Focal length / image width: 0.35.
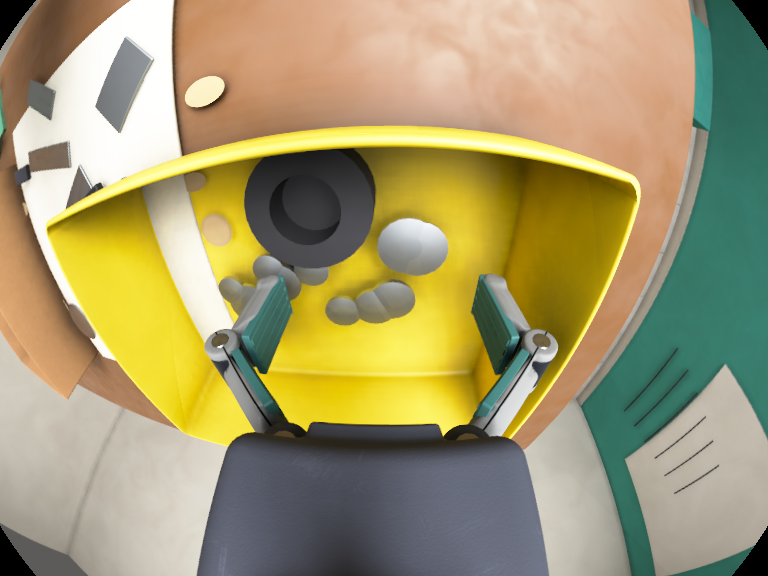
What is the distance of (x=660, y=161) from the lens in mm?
114

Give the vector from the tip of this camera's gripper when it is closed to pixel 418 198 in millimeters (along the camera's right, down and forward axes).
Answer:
(21, -53, 9)

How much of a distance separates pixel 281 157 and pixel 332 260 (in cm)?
5.8

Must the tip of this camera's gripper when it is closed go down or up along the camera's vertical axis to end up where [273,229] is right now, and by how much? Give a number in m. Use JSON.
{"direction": "up", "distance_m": 0.032}

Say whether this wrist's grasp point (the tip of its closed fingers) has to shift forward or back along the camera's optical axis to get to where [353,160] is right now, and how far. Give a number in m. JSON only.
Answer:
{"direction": "back", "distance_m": 0.026}

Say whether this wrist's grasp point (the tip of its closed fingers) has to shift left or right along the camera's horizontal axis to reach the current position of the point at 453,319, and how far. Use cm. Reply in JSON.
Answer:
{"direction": "right", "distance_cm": 5.3}

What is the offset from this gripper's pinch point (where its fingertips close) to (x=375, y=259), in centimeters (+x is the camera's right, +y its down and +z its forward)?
(-0.4, -2.0, 3.3)

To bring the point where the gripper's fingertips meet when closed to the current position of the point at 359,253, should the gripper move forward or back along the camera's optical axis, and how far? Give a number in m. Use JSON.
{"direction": "forward", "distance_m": 0.030}

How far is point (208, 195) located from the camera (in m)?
0.141

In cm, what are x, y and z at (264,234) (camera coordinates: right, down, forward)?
(-6.1, -2.7, 12.9)

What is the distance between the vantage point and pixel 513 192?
0.141 meters

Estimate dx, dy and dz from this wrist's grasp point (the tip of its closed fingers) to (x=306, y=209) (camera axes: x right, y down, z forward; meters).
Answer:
(-0.041, -0.045, 0.003)

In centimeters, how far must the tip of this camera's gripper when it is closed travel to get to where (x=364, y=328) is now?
7.4

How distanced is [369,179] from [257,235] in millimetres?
64

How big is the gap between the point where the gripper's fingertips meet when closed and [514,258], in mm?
86

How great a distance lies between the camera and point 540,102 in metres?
0.111

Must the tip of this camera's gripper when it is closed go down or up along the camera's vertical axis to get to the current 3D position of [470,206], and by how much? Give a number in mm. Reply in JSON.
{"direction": "up", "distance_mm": 50}

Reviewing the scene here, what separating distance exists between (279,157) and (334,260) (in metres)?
0.059

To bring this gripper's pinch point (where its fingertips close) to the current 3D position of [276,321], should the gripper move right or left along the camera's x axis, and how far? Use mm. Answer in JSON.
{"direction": "left", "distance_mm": 49}

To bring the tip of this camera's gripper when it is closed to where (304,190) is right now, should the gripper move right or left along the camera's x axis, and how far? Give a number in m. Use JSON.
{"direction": "left", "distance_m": 0.040}
